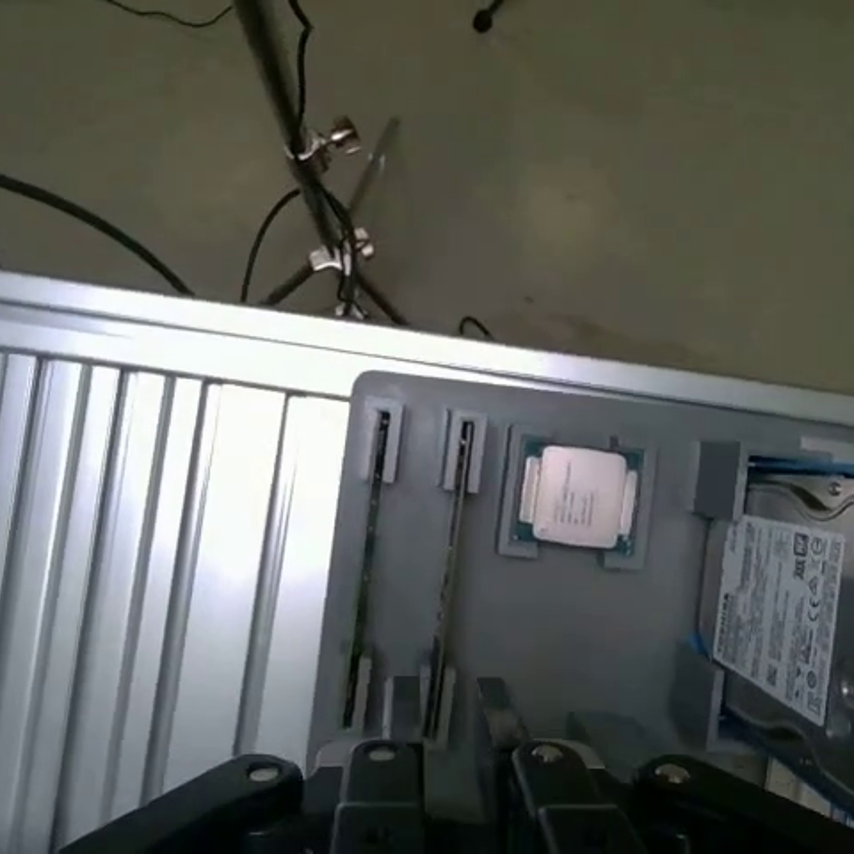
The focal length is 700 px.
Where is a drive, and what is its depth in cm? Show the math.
Position in the image: (796, 605)
Endpoints: (826, 795), (832, 480)
Apparent span = sqrt((832 - 826)^2 + (795 - 480)^2) = 315 px
Physical span: about 10.0 cm
Distance from the camera = focal length * physical span / apparent span = 700 * 10.0 / 315 = 22.2 cm
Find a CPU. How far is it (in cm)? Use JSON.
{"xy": [580, 497], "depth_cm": 30.4}
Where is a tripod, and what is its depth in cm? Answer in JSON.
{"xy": [330, 198], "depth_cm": 61.1}
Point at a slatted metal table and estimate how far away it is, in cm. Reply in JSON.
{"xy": [141, 534], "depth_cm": 32.1}
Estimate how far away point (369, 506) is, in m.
0.293
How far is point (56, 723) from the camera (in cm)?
31.7
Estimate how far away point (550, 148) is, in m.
1.185
